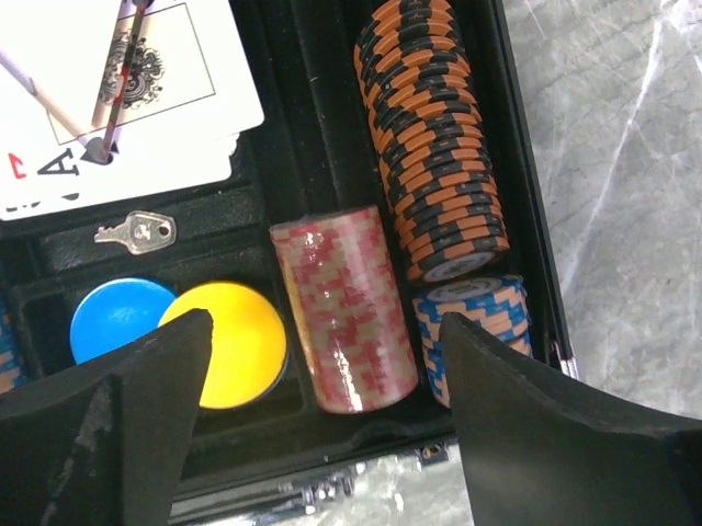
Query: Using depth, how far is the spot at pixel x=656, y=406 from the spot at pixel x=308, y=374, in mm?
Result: ~163 mm
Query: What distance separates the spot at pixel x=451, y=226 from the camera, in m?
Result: ~0.161 m
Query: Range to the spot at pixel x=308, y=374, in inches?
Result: ~7.2 in
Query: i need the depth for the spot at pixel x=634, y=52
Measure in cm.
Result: ~20.2 cm
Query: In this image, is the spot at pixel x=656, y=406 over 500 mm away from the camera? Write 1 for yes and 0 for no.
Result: 0
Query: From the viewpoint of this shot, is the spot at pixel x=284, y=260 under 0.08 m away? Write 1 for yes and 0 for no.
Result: 0
